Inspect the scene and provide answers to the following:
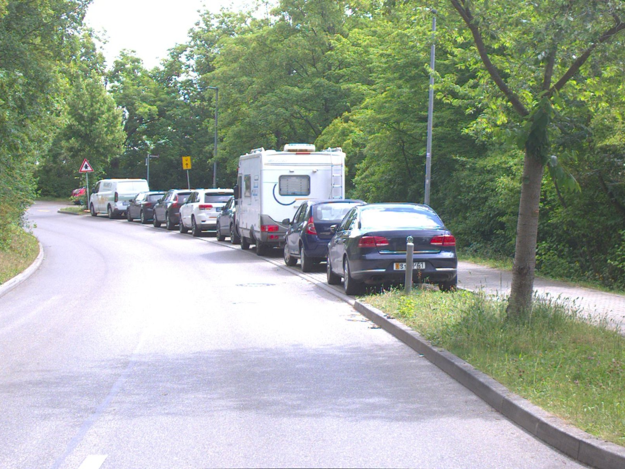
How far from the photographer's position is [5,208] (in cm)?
3597

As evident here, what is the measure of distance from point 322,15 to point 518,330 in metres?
47.8

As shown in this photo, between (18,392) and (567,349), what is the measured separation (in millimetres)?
4936

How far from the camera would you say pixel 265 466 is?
26.2ft

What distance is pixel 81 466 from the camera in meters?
8.03

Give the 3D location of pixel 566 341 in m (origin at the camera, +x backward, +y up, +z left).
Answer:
(-12.65, -1.00, -2.40)

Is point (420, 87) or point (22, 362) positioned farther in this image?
point (420, 87)

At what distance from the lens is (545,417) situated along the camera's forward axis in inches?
350

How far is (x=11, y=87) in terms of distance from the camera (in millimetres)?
27098

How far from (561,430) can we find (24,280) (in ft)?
59.0

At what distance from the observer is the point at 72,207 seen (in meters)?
75.8

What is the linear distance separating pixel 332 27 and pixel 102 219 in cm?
1459

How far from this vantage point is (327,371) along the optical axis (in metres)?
12.5

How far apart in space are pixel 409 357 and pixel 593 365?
7.88 ft

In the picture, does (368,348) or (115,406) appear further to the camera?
(368,348)

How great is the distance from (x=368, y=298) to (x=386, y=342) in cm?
515

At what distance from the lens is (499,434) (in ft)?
29.7

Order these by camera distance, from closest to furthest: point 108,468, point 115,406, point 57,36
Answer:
point 108,468 < point 115,406 < point 57,36

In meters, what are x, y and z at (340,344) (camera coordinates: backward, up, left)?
(-14.89, -1.21, -0.31)

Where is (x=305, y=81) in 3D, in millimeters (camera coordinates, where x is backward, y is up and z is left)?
(-59959, 6787, 322)

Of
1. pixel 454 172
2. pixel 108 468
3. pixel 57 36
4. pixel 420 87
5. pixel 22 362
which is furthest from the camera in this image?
pixel 420 87

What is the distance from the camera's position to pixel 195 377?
483 inches

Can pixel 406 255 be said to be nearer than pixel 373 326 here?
No
